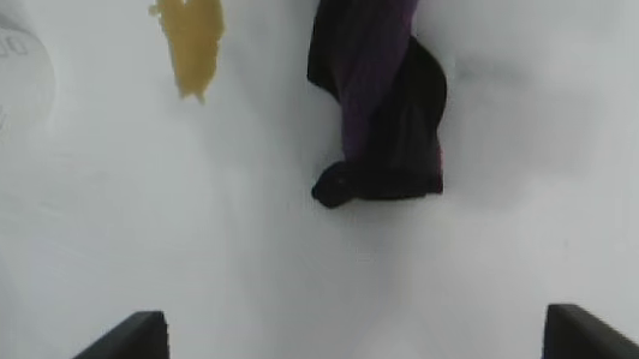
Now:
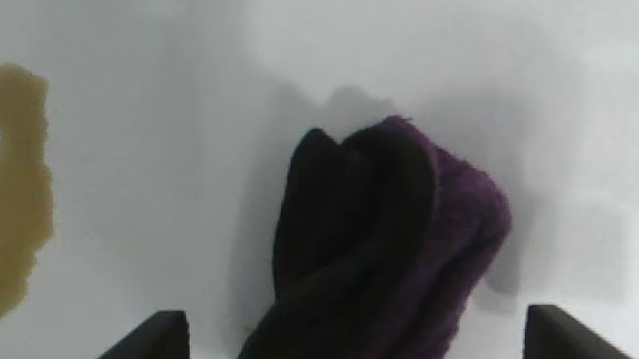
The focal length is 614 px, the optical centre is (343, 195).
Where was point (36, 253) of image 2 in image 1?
[218, 41]
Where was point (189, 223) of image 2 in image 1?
[290, 3]
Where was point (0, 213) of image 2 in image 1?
[199, 23]
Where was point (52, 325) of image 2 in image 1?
[231, 84]
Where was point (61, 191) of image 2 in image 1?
[226, 2]
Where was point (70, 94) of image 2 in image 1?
out of view
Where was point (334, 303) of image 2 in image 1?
out of view
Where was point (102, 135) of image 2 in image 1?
out of view
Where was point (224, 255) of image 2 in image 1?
[310, 16]
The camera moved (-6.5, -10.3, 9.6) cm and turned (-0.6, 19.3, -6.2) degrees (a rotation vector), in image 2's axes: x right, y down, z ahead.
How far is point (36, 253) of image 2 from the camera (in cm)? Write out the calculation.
Match in image 1: (218, 41)
Lens distortion: small
With the camera's turn undone = (218, 41) rotated by (0.6, -19.3, 6.2) degrees = (-2, -14)
Parallax in y = -14 - 253 = -267 px
Pixels from centre = -14 - 195 = -209 px
Depth = (focal length * move down - pixels from centre * move ahead) / parallax = (614 * (-10.3) - (-209) * 9.6) / (-267) = (-6324.2 - (-2006.4)) / (-267) = -4317.8 / (-267) = 16.2 cm
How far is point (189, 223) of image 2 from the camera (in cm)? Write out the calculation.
Match in image 1: (290, 3)
Lens distortion: small
With the camera's turn undone = (290, 3) rotated by (0.6, -19.3, 6.2) degrees = (91, -38)
Parallax in y = -38 - 223 = -261 px
Pixels from centre = -38 - 195 = -233 px
Depth = (focal length * move down - pixels from centre * move ahead) / parallax = (614 * (-10.3) - (-233) * 9.6) / (-261) = (-6324.2 - (-2236.8)) / (-261) = -4087.4 / (-261) = 15.7 cm
